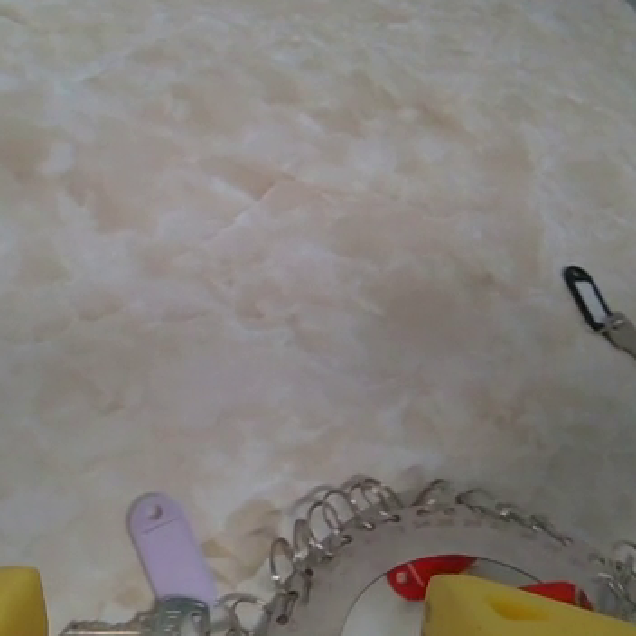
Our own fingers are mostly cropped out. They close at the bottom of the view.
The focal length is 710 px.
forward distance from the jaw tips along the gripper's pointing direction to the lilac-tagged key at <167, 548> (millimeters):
142
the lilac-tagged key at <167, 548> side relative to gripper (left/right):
left
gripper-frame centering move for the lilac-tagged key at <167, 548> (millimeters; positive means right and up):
(-26, -117)
